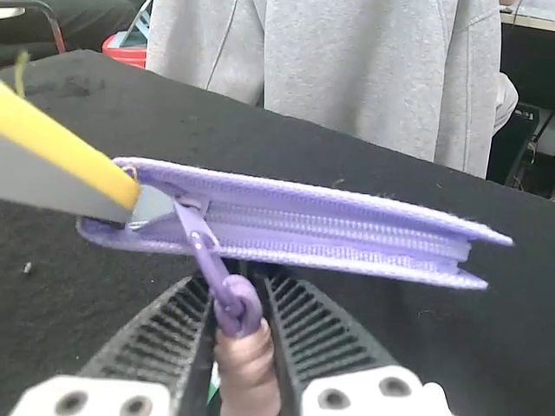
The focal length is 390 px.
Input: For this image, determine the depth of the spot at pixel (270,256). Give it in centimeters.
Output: about 11.9 centimeters
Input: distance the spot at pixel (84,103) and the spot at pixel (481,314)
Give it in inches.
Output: about 18.4 inches
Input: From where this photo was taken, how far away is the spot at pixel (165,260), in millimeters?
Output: about 283 millimeters
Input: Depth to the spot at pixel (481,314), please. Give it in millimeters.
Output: about 253 millimeters
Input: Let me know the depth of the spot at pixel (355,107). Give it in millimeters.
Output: about 530 millimeters
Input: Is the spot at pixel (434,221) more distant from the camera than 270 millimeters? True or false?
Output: false
